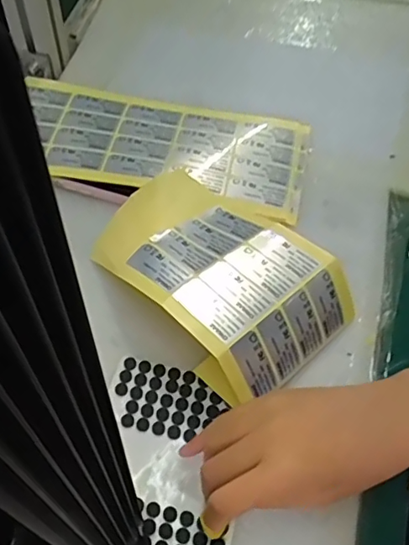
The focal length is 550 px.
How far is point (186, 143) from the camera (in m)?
0.51
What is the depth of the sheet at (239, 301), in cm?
42.4
